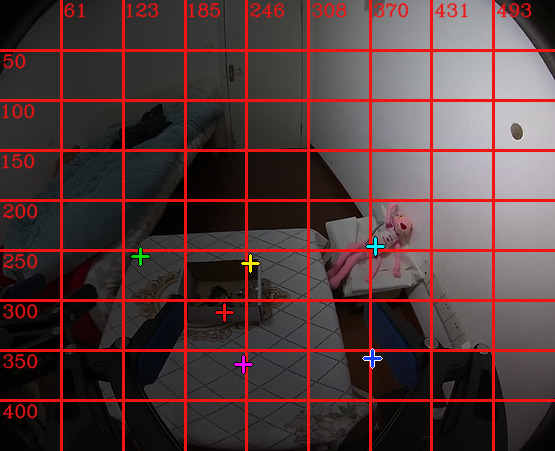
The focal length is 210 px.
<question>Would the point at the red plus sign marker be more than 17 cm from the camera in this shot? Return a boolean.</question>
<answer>true</answer>
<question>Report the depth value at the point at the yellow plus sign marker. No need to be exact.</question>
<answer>About 48 cm from the camera.</answer>
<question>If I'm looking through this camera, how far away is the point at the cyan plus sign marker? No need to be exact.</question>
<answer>Somewhere near 87 cm.</answer>
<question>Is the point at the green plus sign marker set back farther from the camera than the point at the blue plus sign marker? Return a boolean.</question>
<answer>false</answer>
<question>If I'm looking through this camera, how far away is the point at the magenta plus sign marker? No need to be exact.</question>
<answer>About 36 cm from the camera.</answer>
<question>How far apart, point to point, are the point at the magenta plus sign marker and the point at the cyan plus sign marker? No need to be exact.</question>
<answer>Roughly 74 cm.</answer>
